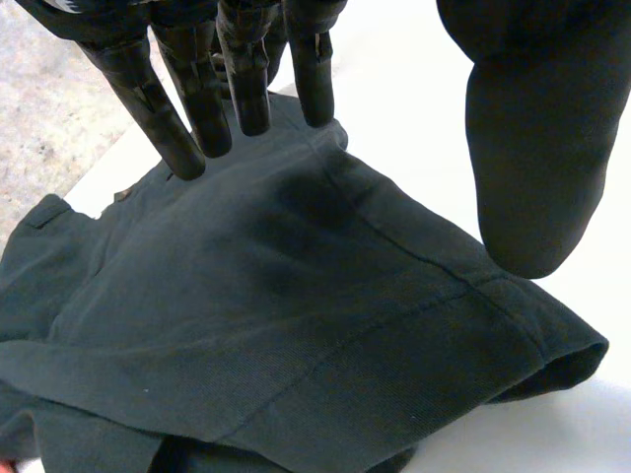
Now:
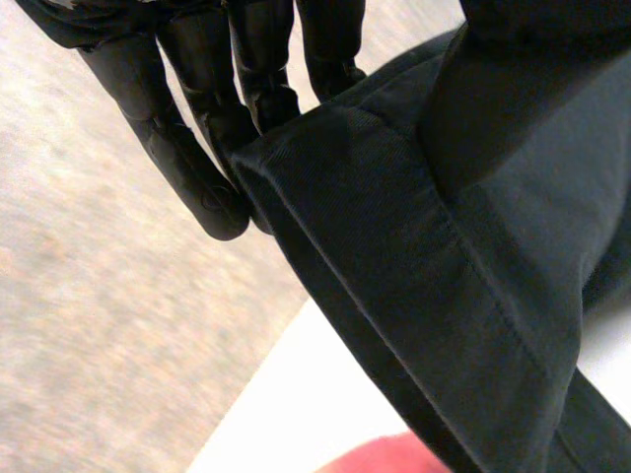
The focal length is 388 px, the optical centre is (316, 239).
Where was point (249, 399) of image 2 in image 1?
out of view
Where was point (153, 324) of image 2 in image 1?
out of view
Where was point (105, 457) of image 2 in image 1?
out of view
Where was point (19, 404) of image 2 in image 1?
out of view
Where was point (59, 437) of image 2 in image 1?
out of view
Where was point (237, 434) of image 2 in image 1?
out of view
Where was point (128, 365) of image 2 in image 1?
out of view
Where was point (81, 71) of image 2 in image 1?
out of view
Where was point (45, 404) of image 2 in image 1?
out of view
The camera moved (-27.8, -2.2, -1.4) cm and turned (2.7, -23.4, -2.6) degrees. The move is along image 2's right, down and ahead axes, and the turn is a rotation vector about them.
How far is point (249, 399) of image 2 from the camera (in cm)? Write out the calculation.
In image 1: out of view, so can't triangulate
Estimated depth ≈ 75.0 cm
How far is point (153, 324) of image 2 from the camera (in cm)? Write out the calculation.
In image 1: out of view, so can't triangulate
Estimated depth ≈ 69.3 cm
